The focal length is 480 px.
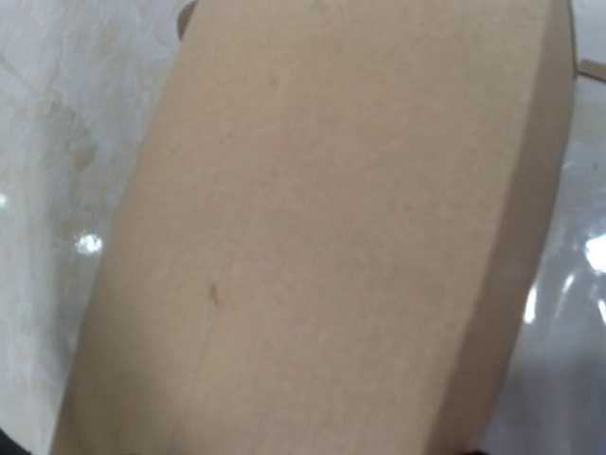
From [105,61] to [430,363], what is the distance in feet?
0.781

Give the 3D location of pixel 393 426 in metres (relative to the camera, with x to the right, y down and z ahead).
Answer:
(0.015, 0.030, 0.070)

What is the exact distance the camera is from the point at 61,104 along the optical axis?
0.848 ft

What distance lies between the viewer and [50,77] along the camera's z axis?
276 mm

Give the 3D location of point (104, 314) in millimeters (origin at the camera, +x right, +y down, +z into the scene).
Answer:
(-47, 21, 112)

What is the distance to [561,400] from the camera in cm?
10.1

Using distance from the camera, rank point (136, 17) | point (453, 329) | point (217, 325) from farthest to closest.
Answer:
point (136, 17) → point (217, 325) → point (453, 329)

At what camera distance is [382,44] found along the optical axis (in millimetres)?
84

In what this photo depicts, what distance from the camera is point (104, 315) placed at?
0.112 meters

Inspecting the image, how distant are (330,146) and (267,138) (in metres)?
0.015

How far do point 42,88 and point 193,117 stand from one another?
23.0 cm

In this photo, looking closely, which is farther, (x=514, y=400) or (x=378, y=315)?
(x=514, y=400)

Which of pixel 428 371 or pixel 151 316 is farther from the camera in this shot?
pixel 151 316

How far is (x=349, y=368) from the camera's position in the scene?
0.076m

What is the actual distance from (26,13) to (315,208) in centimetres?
37.1

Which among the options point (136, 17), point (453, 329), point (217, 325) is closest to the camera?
point (453, 329)

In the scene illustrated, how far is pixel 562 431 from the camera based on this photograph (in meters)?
0.099

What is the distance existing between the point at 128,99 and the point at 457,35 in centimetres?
18.2

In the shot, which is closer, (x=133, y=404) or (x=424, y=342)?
(x=424, y=342)

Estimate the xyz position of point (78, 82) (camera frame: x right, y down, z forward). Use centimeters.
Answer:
(-12.4, -8.2, 25.3)

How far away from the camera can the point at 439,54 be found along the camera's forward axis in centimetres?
7.8

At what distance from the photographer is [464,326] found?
0.227 feet

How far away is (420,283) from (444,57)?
0.038 meters
